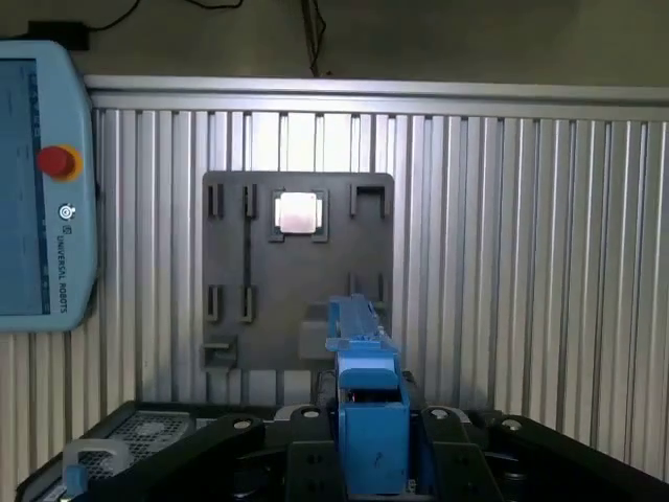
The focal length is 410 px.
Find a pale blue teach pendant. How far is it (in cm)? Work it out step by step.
Position in the image: (43, 188)
Edges: (49, 41), (49, 331)
Span in the image = 331 - 41 = 290 px
Physical span ≈ 29.3 cm
Depth = focal length · physical span / span in the image = 410 · 29.3 / 290 = 41.4 cm
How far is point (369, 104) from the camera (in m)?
0.45
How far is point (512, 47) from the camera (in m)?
1.25
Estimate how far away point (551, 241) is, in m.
0.46
